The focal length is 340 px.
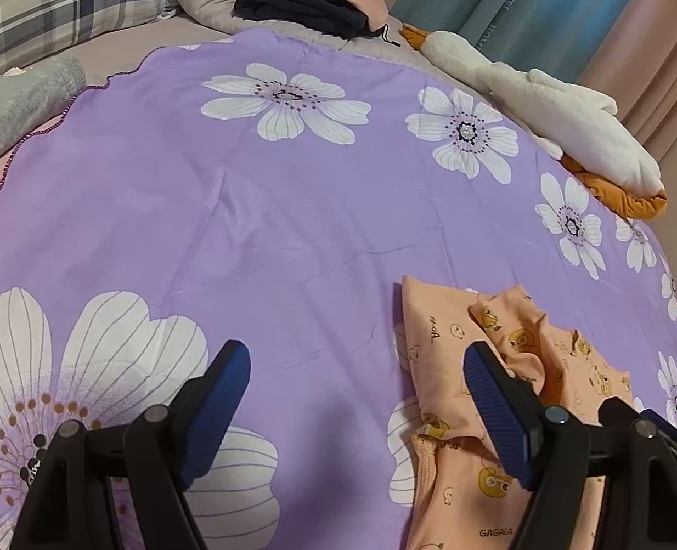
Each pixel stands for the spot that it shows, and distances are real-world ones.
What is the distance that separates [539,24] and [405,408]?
148.8 cm

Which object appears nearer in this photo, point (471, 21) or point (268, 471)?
point (268, 471)

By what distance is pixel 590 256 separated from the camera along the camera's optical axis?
53.7 cm

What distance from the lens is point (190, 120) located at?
0.311 meters

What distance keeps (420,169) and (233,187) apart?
27.0 cm

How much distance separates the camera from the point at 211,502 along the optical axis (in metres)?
0.133

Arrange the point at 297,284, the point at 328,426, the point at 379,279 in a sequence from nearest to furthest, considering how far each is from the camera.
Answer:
the point at 328,426 → the point at 297,284 → the point at 379,279

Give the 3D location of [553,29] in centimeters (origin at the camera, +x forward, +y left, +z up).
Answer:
(88.1, -85.7, 99.3)

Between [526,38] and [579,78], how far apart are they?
1.035 ft

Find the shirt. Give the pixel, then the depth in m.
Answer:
[475, 454], 0.195 m

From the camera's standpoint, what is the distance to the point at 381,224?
32.8cm

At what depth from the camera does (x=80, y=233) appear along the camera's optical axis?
0.615 ft

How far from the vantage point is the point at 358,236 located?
0.303m

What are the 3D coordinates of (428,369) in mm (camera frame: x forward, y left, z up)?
(211, -59, -63)

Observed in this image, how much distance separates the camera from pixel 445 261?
1.090 feet

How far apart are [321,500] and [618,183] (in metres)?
0.889

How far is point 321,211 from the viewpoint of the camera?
0.303 metres

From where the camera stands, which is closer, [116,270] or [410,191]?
[116,270]
